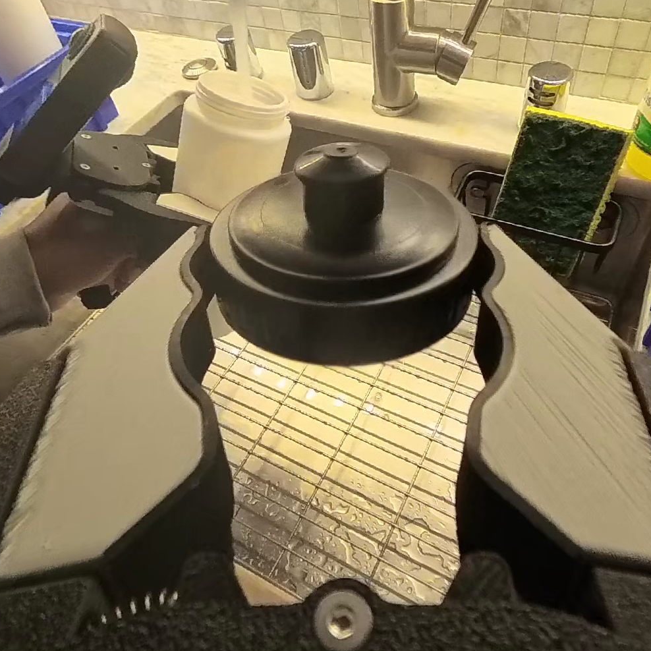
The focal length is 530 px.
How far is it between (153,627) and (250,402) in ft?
1.761

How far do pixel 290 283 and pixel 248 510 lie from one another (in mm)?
449

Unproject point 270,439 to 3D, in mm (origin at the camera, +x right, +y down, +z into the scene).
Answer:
(-54, 111, 558)

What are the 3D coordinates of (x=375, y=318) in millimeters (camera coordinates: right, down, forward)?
(11, -2, 110)

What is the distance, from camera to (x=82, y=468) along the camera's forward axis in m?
0.074

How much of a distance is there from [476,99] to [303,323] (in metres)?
0.542

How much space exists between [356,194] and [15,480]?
0.078 metres

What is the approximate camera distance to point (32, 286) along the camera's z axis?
1.149 ft

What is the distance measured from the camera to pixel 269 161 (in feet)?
1.148

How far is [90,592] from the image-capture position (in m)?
0.062

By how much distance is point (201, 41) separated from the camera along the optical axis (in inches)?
28.64

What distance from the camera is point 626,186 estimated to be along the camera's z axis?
466 millimetres

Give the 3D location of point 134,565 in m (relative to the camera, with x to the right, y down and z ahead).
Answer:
(-0.022, 0.028, 0.067)

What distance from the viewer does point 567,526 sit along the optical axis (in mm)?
66

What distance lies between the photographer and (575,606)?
6.6 cm

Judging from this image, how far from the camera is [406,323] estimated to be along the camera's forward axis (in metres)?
0.113
